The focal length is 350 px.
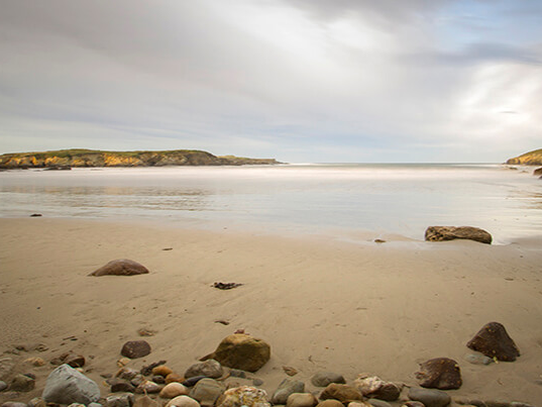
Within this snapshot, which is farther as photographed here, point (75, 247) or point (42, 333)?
point (75, 247)

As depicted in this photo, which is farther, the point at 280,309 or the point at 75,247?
the point at 75,247

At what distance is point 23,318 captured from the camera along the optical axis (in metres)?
4.50

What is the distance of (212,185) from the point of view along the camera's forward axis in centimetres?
3432

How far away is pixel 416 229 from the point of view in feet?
36.2

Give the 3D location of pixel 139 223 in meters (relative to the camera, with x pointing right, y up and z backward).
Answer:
(-4.59, -0.72, -12.78)

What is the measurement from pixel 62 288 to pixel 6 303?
0.76 m

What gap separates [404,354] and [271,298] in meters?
2.17

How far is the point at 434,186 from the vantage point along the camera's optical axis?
3223 centimetres

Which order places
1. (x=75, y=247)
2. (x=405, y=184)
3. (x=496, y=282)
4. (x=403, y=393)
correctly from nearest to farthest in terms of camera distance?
(x=403, y=393) < (x=496, y=282) < (x=75, y=247) < (x=405, y=184)

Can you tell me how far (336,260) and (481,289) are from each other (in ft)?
9.37

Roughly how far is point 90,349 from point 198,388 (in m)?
1.53

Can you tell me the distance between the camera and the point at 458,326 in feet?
12.9

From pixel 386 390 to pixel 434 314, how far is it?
6.77 feet

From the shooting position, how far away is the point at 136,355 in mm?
3472

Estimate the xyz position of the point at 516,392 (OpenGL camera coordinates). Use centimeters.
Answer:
(202, -155, -267)

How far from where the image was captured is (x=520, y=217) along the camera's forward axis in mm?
13094

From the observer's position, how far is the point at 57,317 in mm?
4530

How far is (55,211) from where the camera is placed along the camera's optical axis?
1636 centimetres

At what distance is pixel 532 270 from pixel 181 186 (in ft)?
98.6

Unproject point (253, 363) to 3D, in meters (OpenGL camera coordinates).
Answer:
(-0.14, -1.45, -3.17)

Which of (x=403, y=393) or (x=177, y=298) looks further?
(x=177, y=298)

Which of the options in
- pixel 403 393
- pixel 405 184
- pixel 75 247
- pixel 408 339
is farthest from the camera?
pixel 405 184
